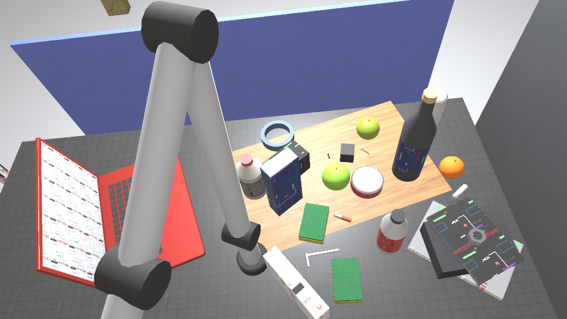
the can at 366,182 depth ... 39.2 in.
estimated depth of the battery at 459,192 ... 38.6 in.
proximity winner the laptop at 97,216 vs the surface at 507,276 ... The surface at 507,276.
the box at 282,181 camera depth ... 35.0 in.
